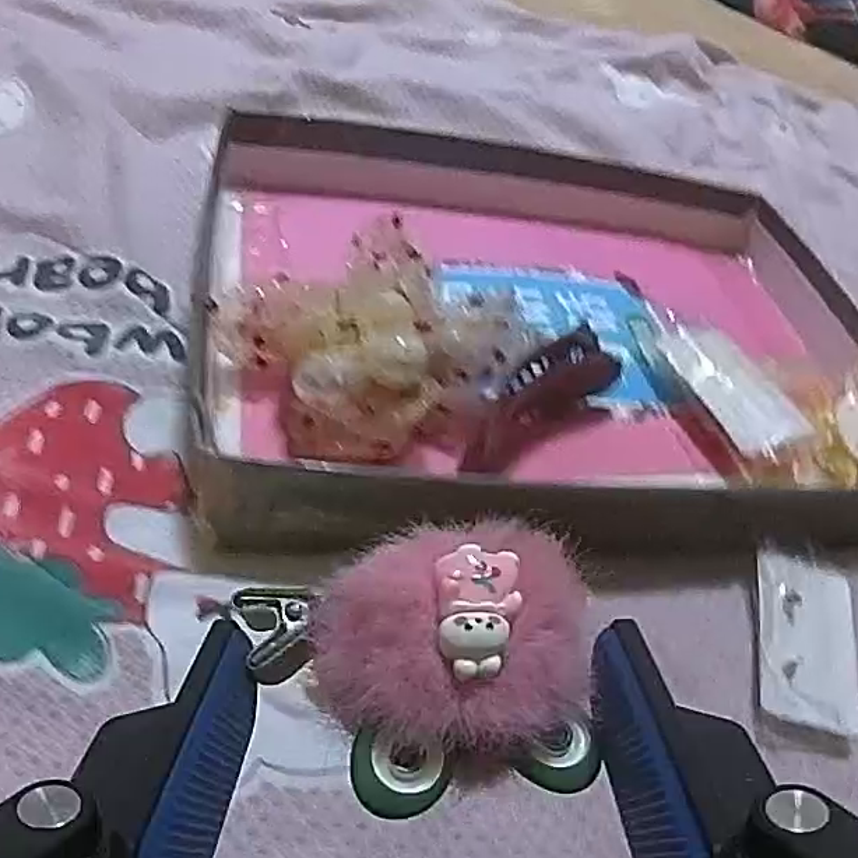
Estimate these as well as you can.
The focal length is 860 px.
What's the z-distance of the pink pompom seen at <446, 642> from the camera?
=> 102 millimeters
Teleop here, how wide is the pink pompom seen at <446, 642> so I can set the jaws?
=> 36 millimeters
